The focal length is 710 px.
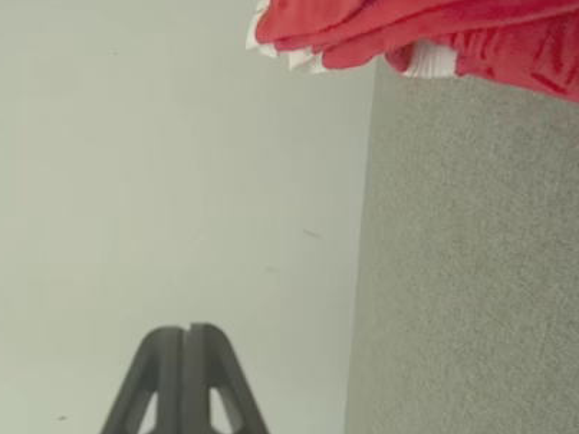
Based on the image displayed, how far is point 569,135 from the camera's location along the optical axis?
0.799 feet

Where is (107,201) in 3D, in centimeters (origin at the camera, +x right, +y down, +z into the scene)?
(-15.6, -1.3, 59.7)

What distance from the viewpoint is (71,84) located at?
1.876ft

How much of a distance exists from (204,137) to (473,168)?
32.2cm

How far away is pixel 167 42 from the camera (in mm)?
574

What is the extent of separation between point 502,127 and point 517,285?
0.206 feet

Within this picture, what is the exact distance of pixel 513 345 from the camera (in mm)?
266

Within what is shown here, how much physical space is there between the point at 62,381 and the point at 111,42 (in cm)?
30.3

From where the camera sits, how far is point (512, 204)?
276 mm

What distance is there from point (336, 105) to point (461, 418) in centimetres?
34.9

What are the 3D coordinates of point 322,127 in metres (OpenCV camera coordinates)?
(0.025, -0.072, 0.605)

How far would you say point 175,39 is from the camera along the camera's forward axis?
575 mm

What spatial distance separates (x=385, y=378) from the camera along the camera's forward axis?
0.407 meters

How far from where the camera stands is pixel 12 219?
1.935ft

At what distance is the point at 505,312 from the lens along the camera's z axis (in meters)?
0.273

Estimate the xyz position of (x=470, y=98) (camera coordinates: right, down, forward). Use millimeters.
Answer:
(76, -49, 322)
